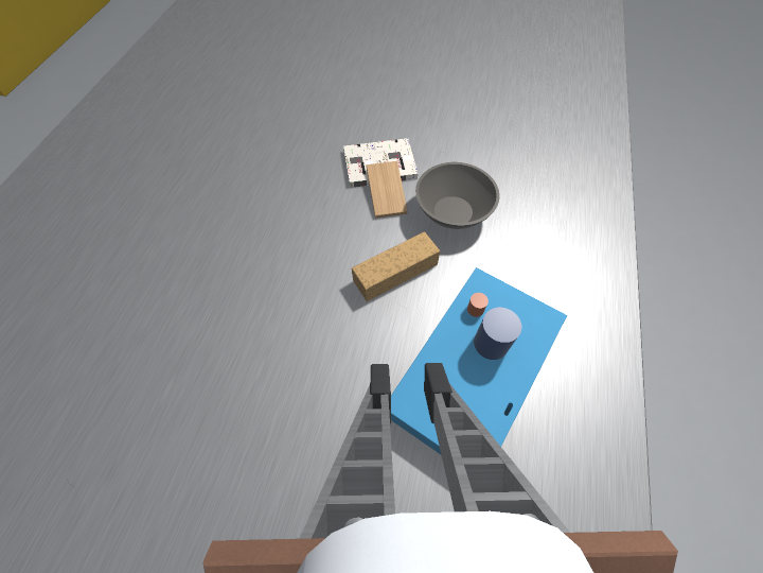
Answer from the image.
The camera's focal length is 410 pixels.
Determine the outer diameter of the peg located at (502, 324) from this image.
3 cm.
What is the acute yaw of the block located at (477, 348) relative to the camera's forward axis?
35 degrees.
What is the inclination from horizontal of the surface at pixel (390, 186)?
10 degrees.
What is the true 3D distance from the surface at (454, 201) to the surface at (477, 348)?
21 cm.
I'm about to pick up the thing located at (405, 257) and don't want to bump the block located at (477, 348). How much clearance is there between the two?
4 cm.
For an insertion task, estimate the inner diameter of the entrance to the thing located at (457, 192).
9 cm.
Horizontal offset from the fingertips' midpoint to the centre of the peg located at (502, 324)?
13 cm.
